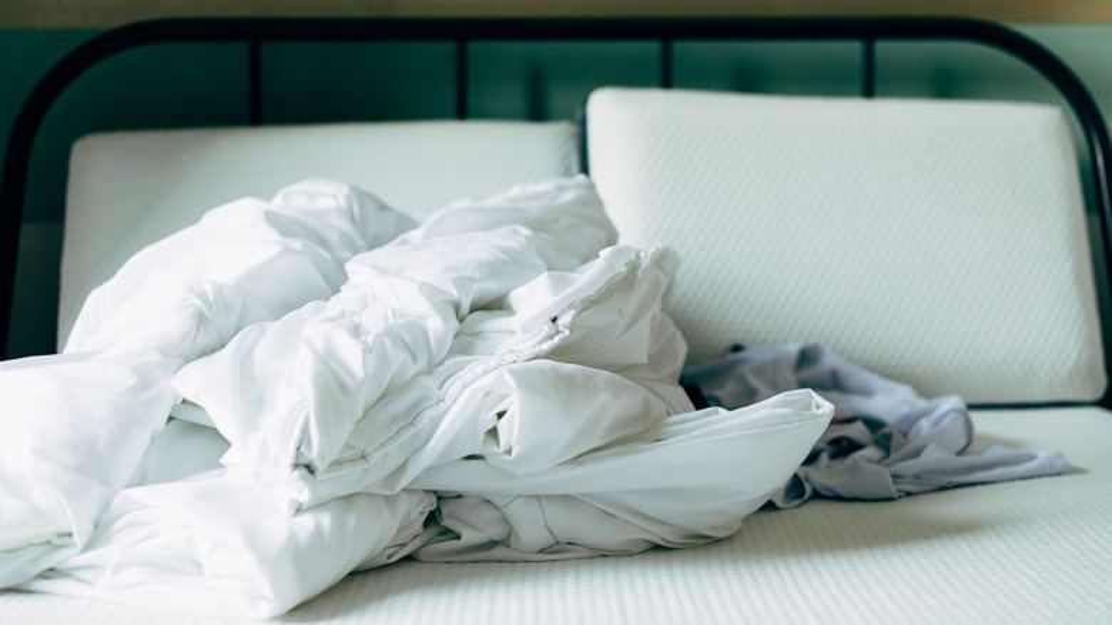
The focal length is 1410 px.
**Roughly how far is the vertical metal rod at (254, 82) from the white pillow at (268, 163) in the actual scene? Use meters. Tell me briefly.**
roughly 0.20 m

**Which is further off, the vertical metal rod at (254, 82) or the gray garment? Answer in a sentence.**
That's the vertical metal rod.

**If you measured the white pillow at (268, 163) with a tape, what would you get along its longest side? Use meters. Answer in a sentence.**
It comes to about 0.60 m.

